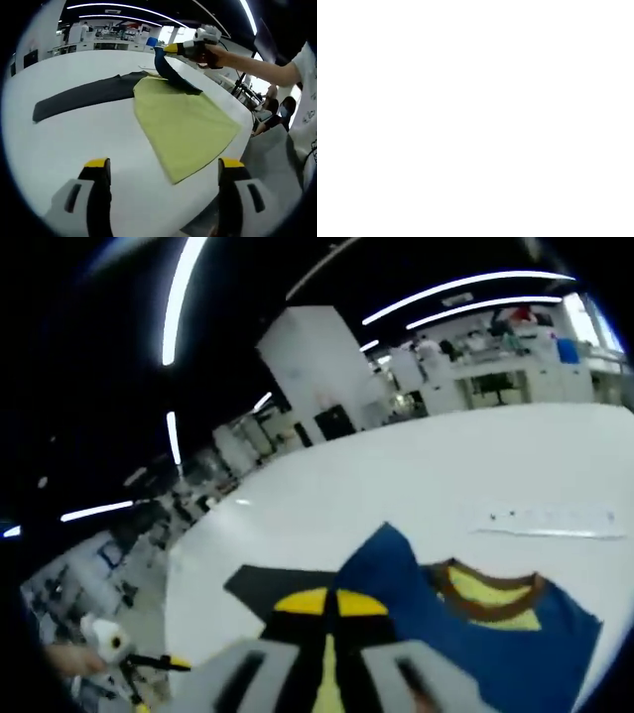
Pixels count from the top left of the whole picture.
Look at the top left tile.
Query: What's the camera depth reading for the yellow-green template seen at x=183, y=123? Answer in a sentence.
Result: The depth at the yellow-green template seen at x=183, y=123 is 0.261 m.
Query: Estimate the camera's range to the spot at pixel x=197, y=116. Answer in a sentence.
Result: From the lens, the spot at pixel x=197, y=116 is about 0.305 m away.
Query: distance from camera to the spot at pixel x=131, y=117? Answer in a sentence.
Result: The distance between the camera and the spot at pixel x=131, y=117 comes out to 0.224 m.
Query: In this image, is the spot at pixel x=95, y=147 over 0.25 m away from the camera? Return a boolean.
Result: false
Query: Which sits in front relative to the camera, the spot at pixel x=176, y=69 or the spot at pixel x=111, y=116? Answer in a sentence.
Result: The spot at pixel x=176, y=69 and the spot at pixel x=111, y=116 differ in depth, and the closer of them is the spot at pixel x=111, y=116.
